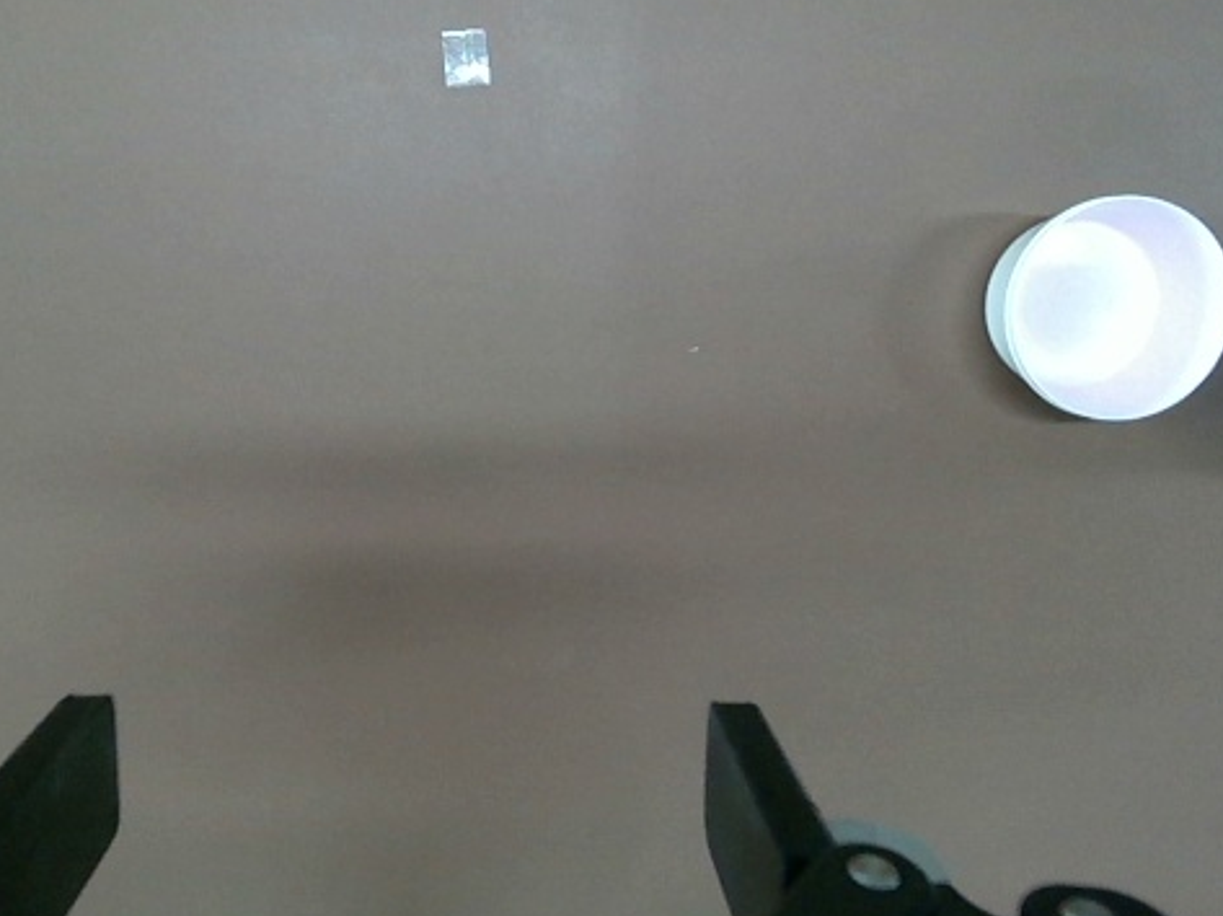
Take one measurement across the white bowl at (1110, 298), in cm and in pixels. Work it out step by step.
Physical span ≈ 11.7 cm
Opposite edges: (1065, 211), (1163, 408)
Apparent span = √((1163 − 1065)² + (408 − 211)²) = 220 px
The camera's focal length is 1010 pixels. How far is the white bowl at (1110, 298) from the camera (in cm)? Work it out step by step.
Depth = focal length × physical span ÷ apparent span = 1010 × 11.7 ÷ 220 = 53.7 cm
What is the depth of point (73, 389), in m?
0.57
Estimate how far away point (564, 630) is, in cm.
58.6
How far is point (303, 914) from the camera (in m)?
0.60
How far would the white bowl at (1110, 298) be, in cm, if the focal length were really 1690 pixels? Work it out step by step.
Depth = focal length × physical span ÷ apparent span = 1690 × 11.7 ÷ 220 = 89.9 cm
